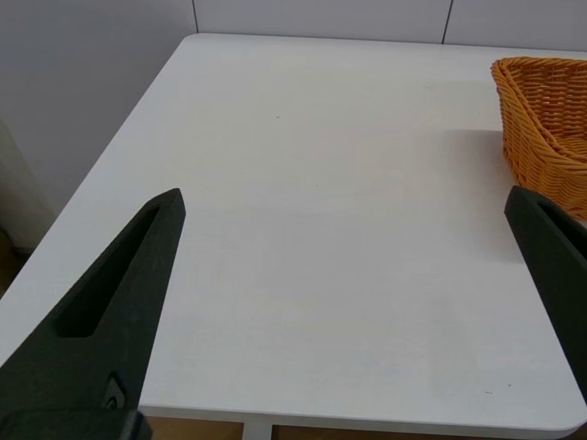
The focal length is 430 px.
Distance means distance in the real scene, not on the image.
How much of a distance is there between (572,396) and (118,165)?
43.5cm

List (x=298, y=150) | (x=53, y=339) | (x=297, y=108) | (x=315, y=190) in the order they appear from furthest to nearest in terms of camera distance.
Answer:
(x=297, y=108) > (x=298, y=150) > (x=315, y=190) > (x=53, y=339)

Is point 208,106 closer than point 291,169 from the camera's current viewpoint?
No

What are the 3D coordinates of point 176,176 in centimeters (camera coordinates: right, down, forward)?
(-11.5, -4.3, 43.1)

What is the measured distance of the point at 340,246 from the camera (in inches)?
14.43

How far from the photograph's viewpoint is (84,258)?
1.169 feet

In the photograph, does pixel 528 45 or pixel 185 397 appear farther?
pixel 528 45

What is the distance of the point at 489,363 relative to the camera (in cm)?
28.9

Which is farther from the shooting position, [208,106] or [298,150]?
[208,106]

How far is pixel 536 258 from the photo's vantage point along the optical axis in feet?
0.34

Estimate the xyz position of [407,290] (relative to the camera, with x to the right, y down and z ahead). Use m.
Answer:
(0.091, 0.055, 0.334)

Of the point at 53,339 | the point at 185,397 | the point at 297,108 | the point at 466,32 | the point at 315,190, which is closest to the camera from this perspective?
the point at 53,339

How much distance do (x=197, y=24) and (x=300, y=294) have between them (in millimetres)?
524

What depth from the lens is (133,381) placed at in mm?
84

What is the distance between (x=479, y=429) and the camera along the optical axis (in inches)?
10.26

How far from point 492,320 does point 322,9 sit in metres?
0.53

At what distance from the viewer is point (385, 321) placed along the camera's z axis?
314mm

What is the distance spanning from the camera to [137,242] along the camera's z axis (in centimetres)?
10.0

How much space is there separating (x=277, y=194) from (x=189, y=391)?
0.647 ft

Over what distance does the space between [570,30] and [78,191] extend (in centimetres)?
72.5

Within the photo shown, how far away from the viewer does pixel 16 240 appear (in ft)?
4.09

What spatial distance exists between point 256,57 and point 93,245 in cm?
38.3

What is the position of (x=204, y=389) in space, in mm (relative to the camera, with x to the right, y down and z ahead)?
(-57, 109, 279)
